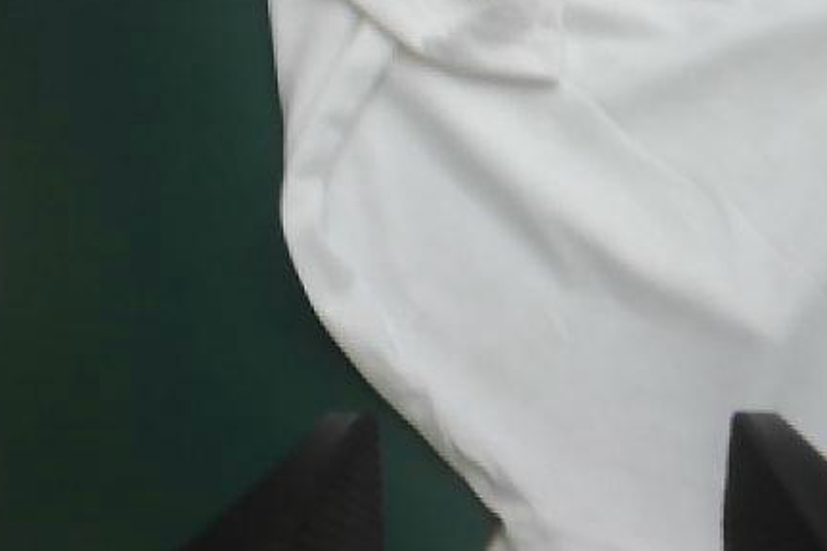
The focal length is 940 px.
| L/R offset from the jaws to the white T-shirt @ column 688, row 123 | 5.7 centimeters to the right |
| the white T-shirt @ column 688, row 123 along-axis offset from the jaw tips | 27.5 centimeters |
